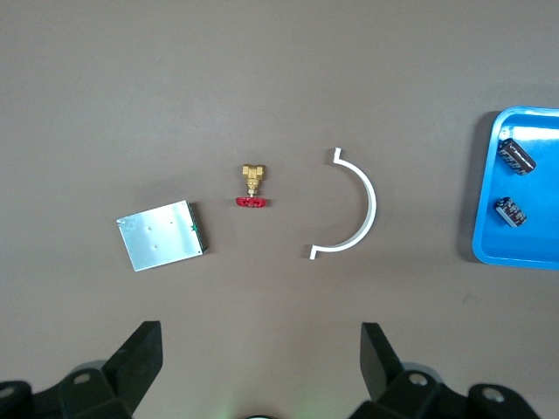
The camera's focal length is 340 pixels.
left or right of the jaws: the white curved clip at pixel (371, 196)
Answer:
Hmm, right.
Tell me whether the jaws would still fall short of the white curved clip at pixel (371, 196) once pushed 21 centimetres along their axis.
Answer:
Yes
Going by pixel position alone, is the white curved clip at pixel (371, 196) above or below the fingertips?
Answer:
In the photo, the white curved clip at pixel (371, 196) is above the fingertips.
